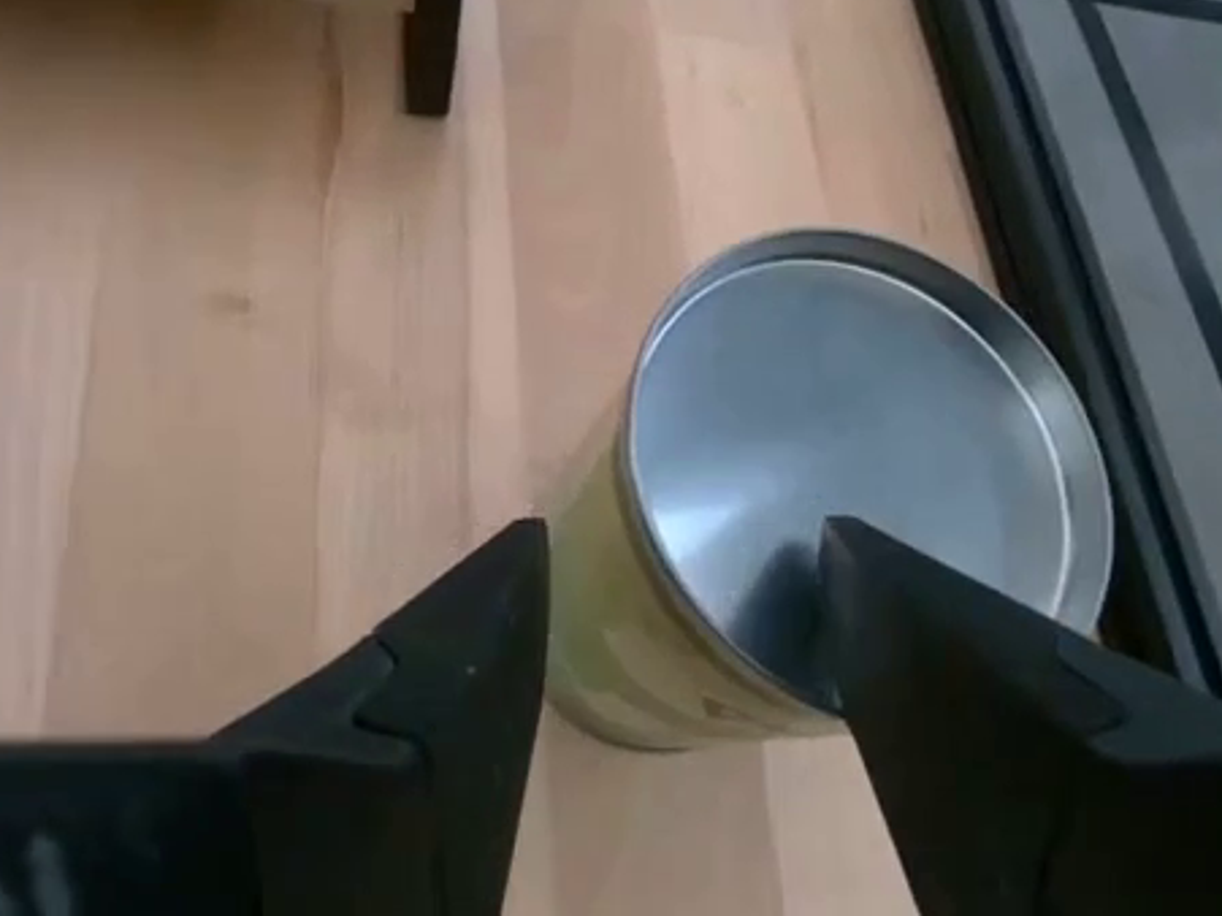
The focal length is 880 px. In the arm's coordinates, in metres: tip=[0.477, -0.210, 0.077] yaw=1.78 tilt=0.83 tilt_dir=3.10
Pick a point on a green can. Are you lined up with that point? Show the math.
Green can: at (827, 494)
Going straight down, the gripper lands at: (697, 577)
Gap right in the picture: about 0.017 m
Gap up in the picture: about 0.011 m
Picture right, in the arm's axes = (cos(yaw), sin(yaw)) = (cos(1.78), sin(1.78)) = (-0.208, 0.978)
Picture up, in the arm's axes = (-sin(yaw), cos(yaw)) = (-0.978, -0.208)
Move = gap right * picture right + gap up * picture up = 0.017 * (-0.208, 0.978) + 0.011 * (-0.978, -0.208) = (-0.014, 0.014) m
New position = tip + move = (0.477, -0.210) + (-0.014, 0.014) = (0.463, -0.196) m
Length of the move = sqrt((-0.014)^2 + 0.014^2) = 0.01980 m
Lined up (within 0.02 m)? 0.01980 < 0.02, so yes
